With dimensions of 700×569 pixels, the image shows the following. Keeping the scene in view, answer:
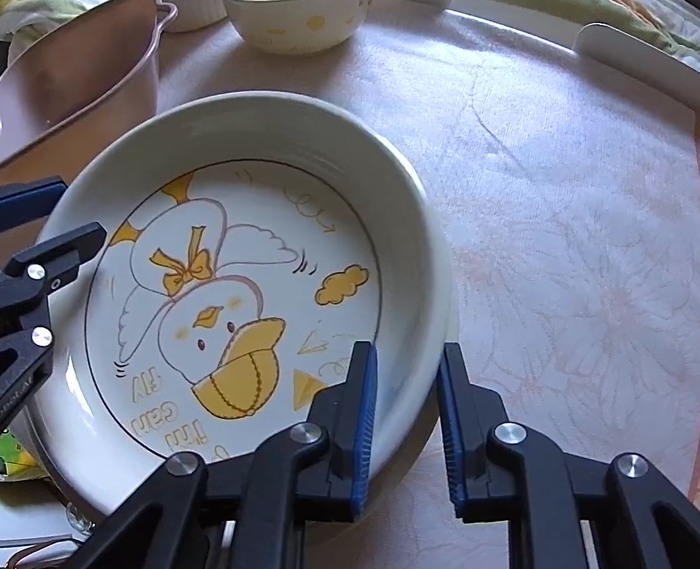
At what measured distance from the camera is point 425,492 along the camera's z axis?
14.2 cm

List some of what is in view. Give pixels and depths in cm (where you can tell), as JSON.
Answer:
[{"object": "tablecloth", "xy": [566, 232], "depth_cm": 18.3}, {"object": "yellow duck drawing", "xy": [244, 280], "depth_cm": 16.1}, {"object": "pink heart-shaped bowl", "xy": [74, 87]}]

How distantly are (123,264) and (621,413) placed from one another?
0.236m

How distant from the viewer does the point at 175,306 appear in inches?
6.24

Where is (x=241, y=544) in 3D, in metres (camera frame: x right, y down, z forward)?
(-0.018, 0.041, 0.053)

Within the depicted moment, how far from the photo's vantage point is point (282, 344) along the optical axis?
0.150 metres

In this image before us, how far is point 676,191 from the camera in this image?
19.0 centimetres

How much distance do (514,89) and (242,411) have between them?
0.240 meters

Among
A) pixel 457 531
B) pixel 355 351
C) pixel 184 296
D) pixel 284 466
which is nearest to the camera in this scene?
pixel 284 466

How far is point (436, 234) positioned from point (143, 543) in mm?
113

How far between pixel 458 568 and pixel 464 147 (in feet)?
0.676

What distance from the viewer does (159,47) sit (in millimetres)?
265

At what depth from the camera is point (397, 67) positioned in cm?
23.4

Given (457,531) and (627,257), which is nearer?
(457,531)

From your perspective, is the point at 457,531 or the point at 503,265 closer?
the point at 457,531

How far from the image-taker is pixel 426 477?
0.473 feet

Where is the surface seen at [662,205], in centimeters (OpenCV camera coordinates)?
(18.7, -4.5, 18.6)

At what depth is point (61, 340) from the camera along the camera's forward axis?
0.480 ft
